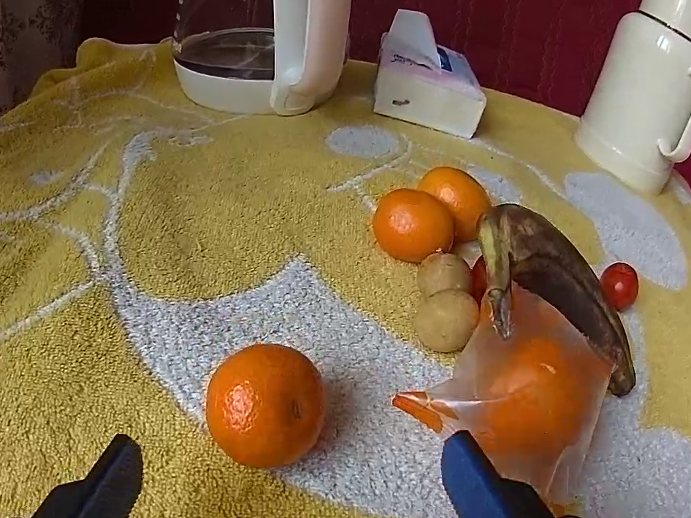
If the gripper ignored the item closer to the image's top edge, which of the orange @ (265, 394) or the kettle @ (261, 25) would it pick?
The orange

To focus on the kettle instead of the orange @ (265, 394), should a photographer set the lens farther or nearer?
Farther

